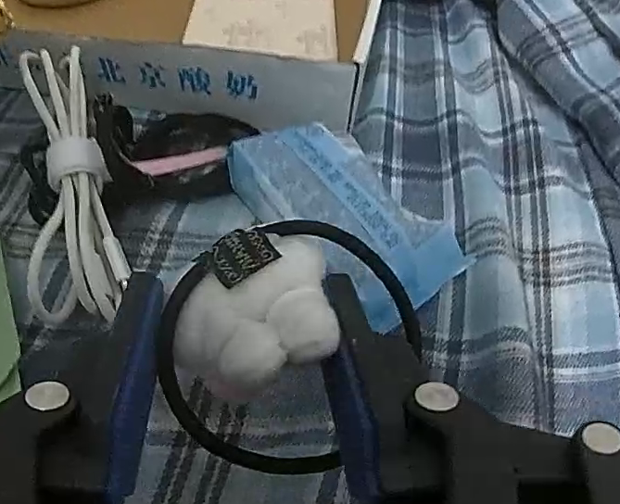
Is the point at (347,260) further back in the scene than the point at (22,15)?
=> No.
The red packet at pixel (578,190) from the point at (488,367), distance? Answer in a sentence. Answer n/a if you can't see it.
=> n/a
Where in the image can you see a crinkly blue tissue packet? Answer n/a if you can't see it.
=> (347,201)
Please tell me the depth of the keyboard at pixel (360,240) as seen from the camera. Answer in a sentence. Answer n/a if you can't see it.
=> n/a
